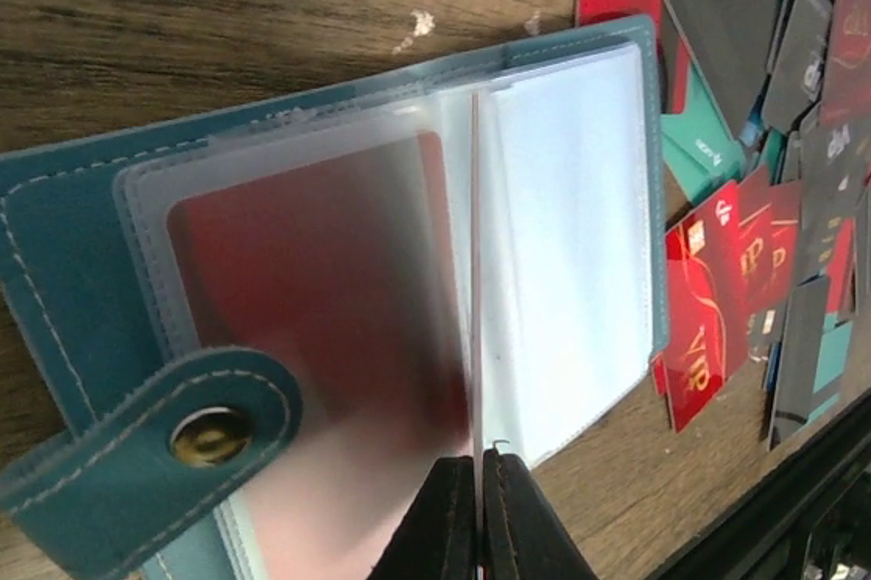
After a horizontal mirror of the image, is the red VIP credit card at pixel (868,13) found to the right or left of the teal wallet at pixel (111,498)? Left
Would the red VIP credit card at pixel (868,13) take up more of the picture if it were relocated to the teal wallet at pixel (111,498)'s position? Yes
To set a cup at the far left of the pair in the image, next to which object should it go, the red VIP credit card at pixel (868,13) or the teal wallet at pixel (111,498)? The teal wallet
